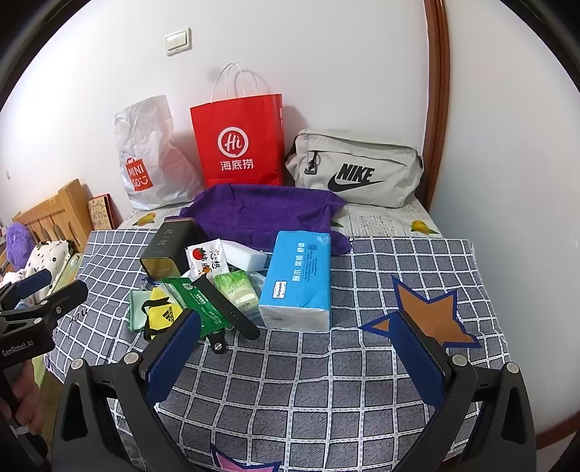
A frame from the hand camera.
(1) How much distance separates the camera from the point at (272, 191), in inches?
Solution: Around 22.5 in.
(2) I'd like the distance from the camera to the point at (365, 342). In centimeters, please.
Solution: It's roughly 26.6 cm from the lens.
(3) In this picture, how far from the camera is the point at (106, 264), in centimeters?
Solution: 39.8 cm from the camera.
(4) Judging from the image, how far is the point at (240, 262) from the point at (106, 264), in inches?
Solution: They're about 14.8 in apart.
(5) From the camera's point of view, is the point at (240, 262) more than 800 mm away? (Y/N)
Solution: N
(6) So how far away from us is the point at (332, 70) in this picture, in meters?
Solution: Roughly 0.493 m from the viewpoint.
